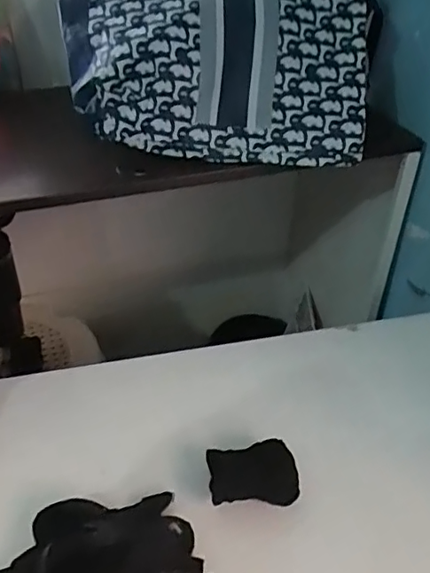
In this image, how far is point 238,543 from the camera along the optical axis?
54.6cm

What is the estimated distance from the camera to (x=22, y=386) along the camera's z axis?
27.51 inches

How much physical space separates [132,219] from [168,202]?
0.073 metres

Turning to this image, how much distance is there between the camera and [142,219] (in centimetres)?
102.5

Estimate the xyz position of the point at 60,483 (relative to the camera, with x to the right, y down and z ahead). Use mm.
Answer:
(-163, 207, 603)

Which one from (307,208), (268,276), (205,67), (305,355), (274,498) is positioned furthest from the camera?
(268,276)

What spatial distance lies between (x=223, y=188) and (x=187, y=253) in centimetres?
18.7

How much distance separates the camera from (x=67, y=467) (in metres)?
0.617

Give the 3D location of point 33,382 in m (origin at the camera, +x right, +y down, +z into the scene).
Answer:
(-0.226, 0.119, 0.704)

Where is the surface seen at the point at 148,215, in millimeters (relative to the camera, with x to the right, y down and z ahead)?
(-122, -131, 1021)

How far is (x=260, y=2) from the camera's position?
66.4 cm

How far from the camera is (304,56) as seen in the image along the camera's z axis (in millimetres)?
681

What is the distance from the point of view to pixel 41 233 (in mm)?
974

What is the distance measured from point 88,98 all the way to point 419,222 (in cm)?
50.8

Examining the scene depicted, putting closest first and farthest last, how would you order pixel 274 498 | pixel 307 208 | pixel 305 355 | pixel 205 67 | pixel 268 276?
pixel 274 498 → pixel 205 67 → pixel 305 355 → pixel 307 208 → pixel 268 276

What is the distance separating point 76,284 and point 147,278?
0.477ft

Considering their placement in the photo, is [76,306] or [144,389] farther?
[76,306]

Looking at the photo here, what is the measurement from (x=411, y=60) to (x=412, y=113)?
7.3 cm

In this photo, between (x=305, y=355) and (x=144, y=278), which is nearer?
(x=305, y=355)

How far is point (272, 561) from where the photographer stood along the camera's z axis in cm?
53.5

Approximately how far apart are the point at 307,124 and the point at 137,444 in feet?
1.403

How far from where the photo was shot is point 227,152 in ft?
2.267

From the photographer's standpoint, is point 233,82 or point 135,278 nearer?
point 233,82
